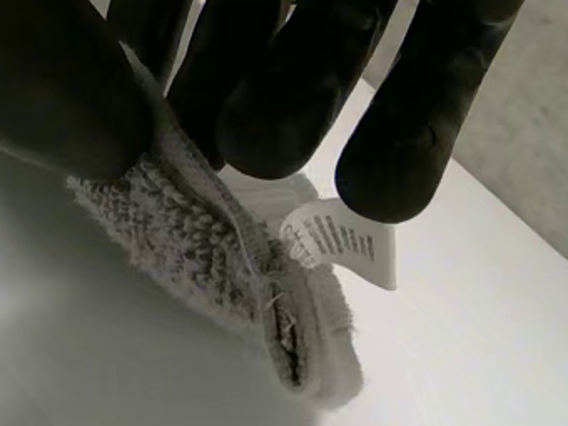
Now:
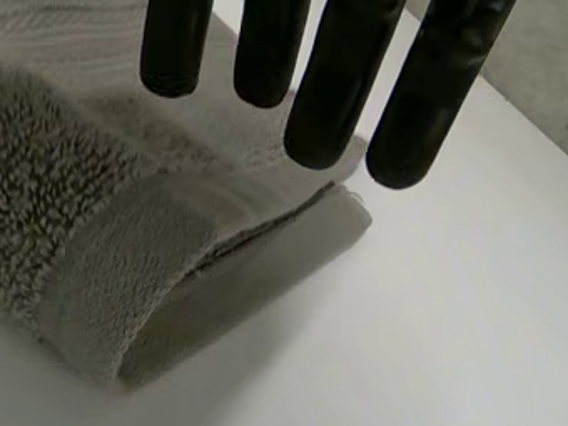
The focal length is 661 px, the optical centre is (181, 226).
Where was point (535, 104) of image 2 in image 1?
[545, 220]
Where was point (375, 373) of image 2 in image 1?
out of view
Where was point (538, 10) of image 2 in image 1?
[544, 135]
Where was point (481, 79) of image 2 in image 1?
[493, 196]
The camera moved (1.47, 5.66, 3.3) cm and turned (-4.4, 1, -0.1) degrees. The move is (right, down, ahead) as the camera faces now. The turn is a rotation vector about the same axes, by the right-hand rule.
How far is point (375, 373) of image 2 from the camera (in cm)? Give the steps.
Same point in image 1: out of view, so can't triangulate
Estimated depth ≈ 21.5 cm
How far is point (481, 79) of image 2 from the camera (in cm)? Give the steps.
Same point in image 1: (493, 196)
Lens distortion: small
With the camera's turn undone = (493, 196) rotated by (4.4, -1, 0.1) degrees = (481, 146)
Disparity in y = 146 − 79 = 67 px
Pixels from centre = 146 − 226 = -80 px
Depth = (focal length × move down − pixels from centre × move ahead) / disparity = (661 × 5.66 − (-80) × 3.3) / 67 = (3741.26 − (-264)) / 67 = 4005.26 / 67 = 59.8 cm
